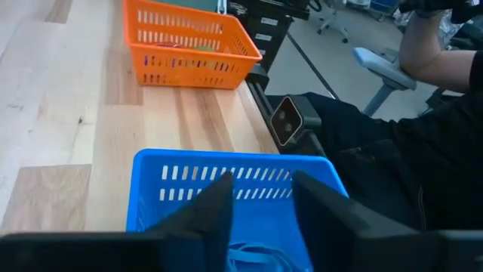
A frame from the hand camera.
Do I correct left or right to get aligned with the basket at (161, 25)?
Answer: I'd say left.
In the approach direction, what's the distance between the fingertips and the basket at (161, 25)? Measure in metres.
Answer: 0.264 metres from the fingertips.
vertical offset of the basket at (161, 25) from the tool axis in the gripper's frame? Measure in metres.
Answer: It's 0.087 metres up.
